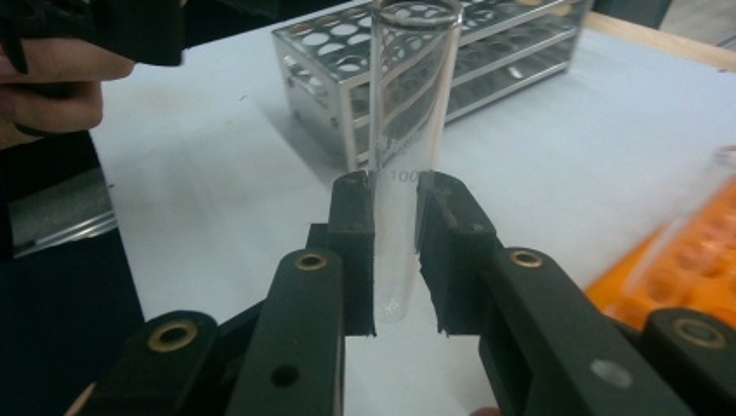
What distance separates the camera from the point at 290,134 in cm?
31.3

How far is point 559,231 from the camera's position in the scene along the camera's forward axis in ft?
0.75

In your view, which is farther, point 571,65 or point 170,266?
point 571,65

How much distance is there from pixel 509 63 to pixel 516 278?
0.919 ft

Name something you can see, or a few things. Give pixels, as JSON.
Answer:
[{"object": "clear glass test tube", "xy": [408, 130]}]

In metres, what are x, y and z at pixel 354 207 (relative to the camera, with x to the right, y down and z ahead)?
(-0.003, 0.000, 0.086)

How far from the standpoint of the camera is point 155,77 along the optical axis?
398 mm

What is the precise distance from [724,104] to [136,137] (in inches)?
19.32

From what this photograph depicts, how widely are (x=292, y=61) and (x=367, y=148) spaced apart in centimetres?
8.6

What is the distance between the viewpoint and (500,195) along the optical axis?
0.25 meters

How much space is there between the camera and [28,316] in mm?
263

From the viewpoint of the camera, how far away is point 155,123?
1.105 ft

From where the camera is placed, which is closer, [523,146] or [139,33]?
[139,33]

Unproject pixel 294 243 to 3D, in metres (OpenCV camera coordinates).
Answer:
(-0.045, 0.022, 0.234)

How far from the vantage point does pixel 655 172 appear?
10.09 inches

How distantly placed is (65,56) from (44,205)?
4.483ft

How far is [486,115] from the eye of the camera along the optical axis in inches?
12.41

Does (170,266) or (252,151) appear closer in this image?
(170,266)
